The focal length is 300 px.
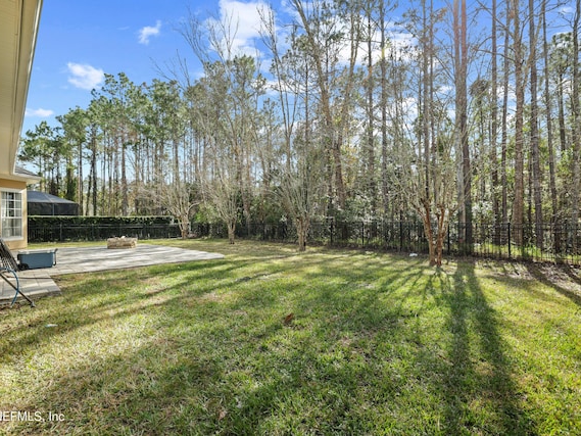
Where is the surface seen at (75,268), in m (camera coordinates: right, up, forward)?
(-5.32, -1.23, 7.21)

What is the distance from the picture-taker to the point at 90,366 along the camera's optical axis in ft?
8.51

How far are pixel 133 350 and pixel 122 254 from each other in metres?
8.32

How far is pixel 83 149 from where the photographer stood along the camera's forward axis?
2733 cm

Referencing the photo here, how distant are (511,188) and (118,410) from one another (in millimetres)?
22521

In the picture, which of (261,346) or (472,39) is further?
(472,39)

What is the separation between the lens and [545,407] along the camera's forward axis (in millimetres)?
2125

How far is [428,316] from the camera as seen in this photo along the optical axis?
3.91 m

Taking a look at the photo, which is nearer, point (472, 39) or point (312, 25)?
point (472, 39)

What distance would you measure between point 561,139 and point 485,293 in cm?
1357

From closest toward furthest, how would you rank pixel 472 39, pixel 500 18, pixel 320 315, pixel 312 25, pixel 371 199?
1. pixel 320 315
2. pixel 472 39
3. pixel 500 18
4. pixel 312 25
5. pixel 371 199

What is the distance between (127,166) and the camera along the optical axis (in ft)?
83.5

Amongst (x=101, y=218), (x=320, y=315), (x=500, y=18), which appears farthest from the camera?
(x=101, y=218)

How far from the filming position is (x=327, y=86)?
13.0 metres

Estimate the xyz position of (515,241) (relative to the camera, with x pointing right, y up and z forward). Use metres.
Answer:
(7.52, -0.79, 10.39)

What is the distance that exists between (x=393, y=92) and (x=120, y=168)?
85.1ft

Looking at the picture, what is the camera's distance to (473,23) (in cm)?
770

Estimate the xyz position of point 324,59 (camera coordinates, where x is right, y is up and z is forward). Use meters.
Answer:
(1.47, 7.07, 13.48)

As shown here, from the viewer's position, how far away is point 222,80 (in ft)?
47.4

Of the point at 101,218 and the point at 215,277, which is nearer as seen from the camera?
the point at 215,277

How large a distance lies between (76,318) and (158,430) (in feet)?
9.01

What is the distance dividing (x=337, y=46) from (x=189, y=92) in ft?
26.6

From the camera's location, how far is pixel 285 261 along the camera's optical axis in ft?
28.2
